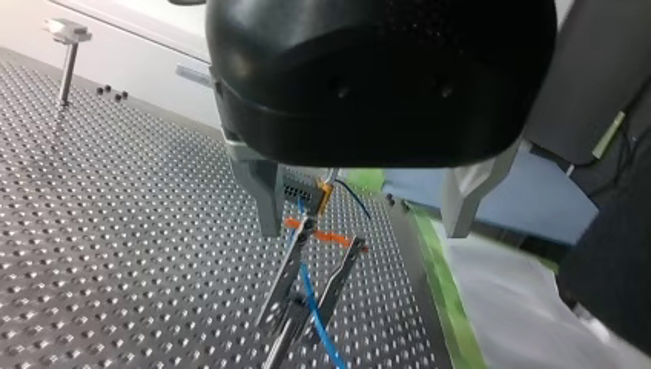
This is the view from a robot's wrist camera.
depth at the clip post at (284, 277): 8 inches.
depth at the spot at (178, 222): 19 inches.
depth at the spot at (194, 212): 21 inches.
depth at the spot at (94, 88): 30 inches.
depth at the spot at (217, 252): 18 inches.
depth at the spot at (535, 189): 44 inches.
